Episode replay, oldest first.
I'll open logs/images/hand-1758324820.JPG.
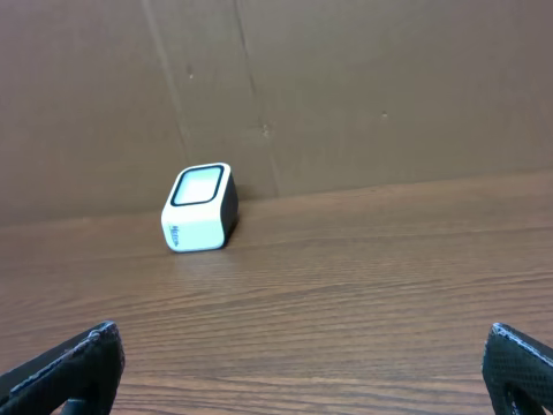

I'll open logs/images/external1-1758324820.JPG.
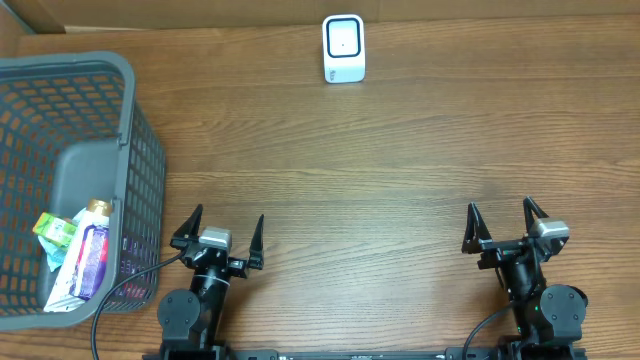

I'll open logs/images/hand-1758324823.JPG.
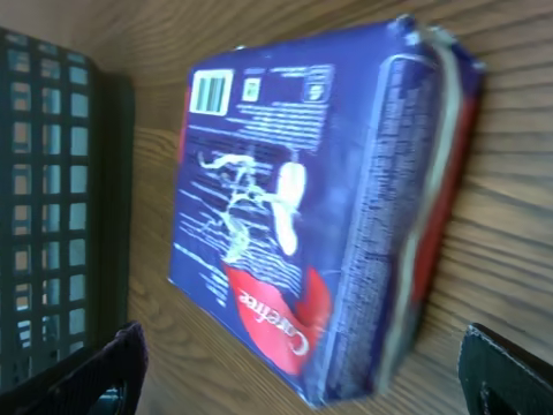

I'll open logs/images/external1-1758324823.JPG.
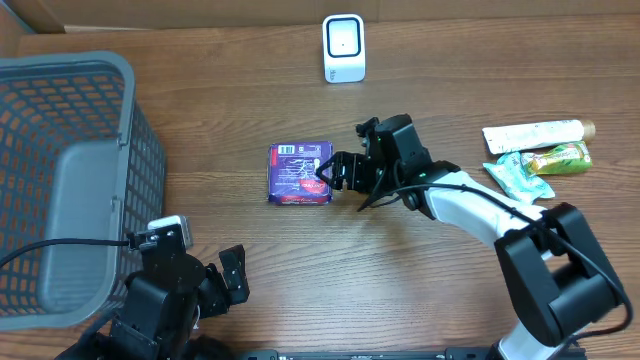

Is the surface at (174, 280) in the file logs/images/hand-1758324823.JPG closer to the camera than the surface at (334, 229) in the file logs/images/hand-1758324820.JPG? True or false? true
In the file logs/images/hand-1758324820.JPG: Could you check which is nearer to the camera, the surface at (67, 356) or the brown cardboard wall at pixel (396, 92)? the surface at (67, 356)
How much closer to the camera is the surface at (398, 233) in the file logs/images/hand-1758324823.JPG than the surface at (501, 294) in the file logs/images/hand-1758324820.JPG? 8.9 in
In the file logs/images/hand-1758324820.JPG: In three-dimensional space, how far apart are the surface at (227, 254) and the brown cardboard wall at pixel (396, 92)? 13.5 in
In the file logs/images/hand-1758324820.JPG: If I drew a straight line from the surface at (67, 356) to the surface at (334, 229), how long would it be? 18.0 in
